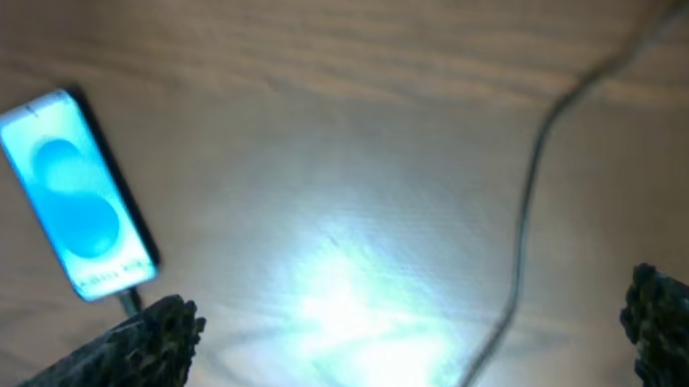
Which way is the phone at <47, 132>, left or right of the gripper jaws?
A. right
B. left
B
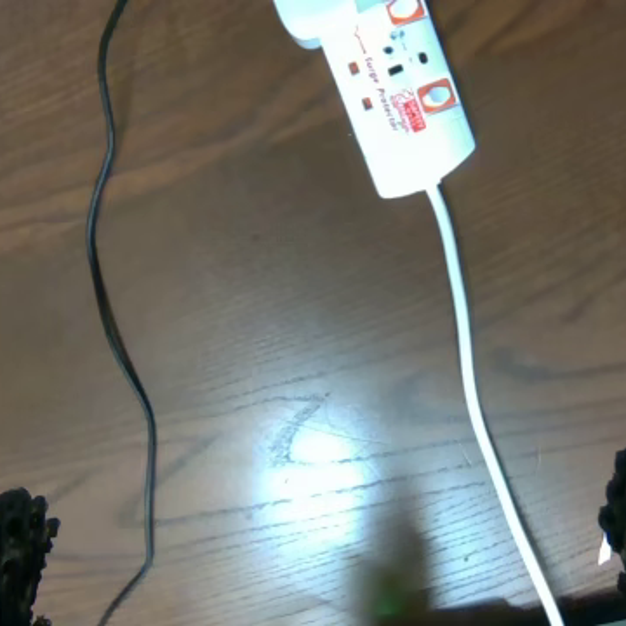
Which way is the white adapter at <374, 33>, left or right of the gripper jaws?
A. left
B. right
B
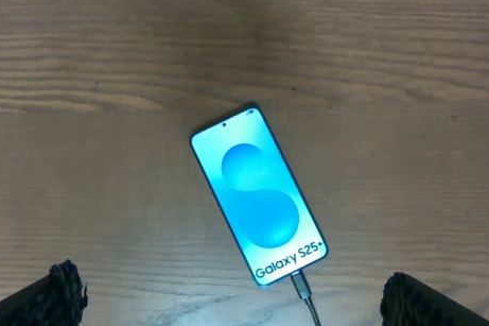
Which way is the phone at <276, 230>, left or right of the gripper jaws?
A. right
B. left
A
